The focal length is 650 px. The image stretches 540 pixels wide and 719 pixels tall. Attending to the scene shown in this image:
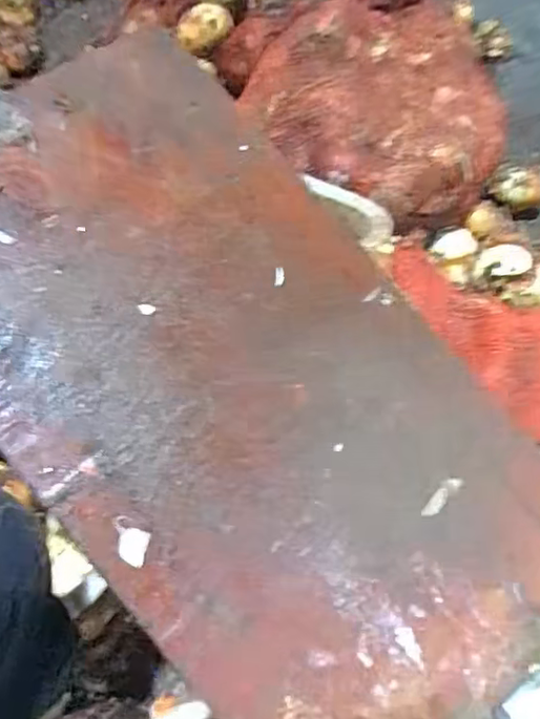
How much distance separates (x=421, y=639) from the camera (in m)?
0.42

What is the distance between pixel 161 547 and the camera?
39.1 centimetres

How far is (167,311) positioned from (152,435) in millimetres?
87

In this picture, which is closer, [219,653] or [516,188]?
[219,653]

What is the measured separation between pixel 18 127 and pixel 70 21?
1193mm

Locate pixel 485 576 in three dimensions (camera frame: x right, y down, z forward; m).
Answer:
(0.148, 0.152, 0.455)

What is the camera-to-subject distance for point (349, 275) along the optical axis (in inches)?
19.78

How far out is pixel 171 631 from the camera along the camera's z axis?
14.83 inches

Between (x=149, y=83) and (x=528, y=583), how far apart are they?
0.46 meters

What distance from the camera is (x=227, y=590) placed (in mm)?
395

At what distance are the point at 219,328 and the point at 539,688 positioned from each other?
0.32 metres

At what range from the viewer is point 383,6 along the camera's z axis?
42.81 inches

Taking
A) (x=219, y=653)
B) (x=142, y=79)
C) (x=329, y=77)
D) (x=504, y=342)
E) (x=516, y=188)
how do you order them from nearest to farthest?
(x=219, y=653)
(x=142, y=79)
(x=504, y=342)
(x=329, y=77)
(x=516, y=188)

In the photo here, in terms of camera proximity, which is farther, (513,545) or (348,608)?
(513,545)

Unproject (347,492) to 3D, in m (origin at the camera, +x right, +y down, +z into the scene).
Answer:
(0.052, 0.092, 0.443)

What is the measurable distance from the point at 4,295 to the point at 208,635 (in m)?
0.25

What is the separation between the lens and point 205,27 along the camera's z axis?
112.7 cm

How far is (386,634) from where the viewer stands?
16.33 inches

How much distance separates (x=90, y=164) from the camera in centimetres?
46.4

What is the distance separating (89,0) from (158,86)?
1.20m

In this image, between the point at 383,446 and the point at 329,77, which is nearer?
the point at 383,446

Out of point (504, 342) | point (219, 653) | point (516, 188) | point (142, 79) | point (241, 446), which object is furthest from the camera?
point (516, 188)

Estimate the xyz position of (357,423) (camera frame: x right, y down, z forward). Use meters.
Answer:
(0.060, 0.046, 0.462)
